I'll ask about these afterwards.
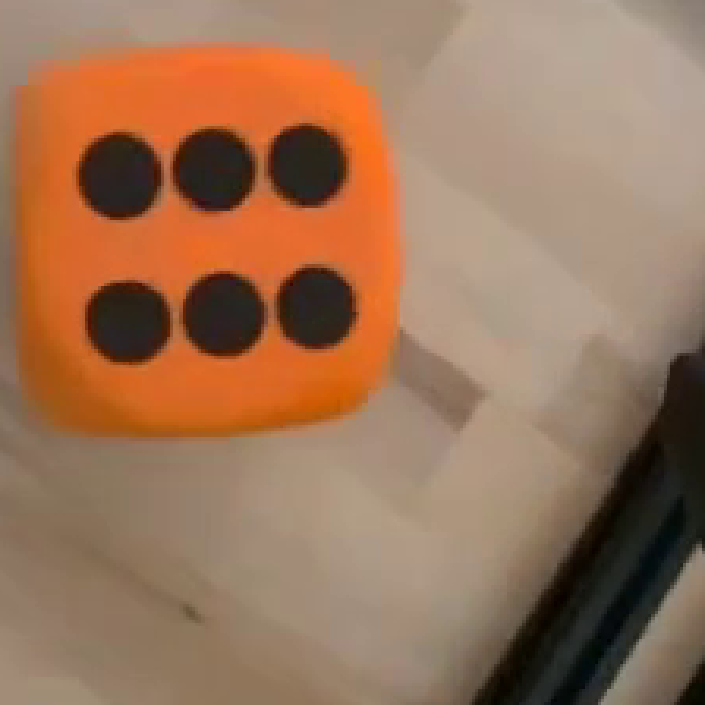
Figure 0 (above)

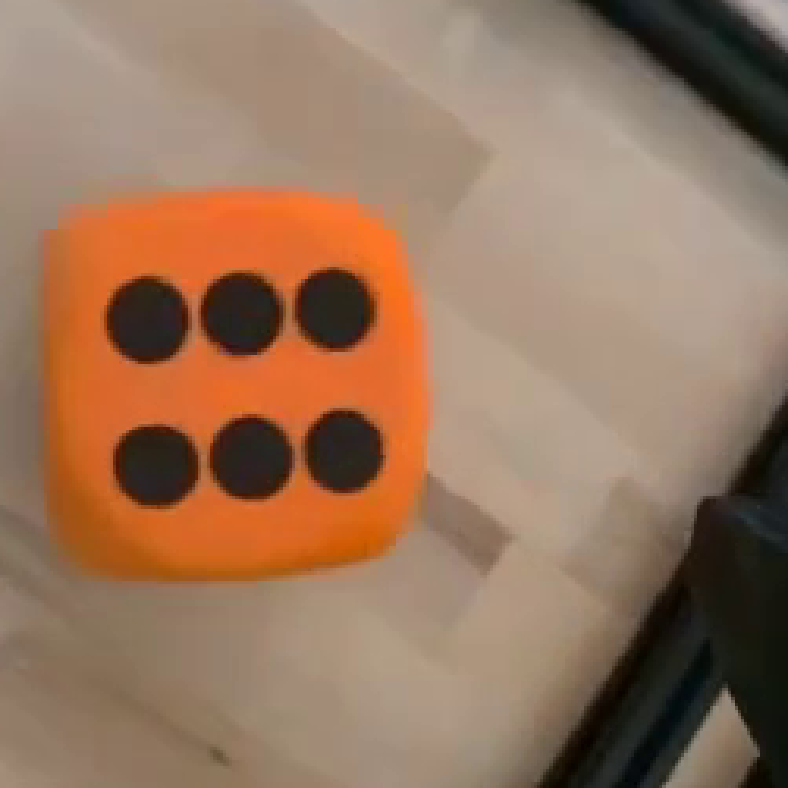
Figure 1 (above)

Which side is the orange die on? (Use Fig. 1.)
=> left
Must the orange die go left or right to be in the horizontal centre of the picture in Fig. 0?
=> right
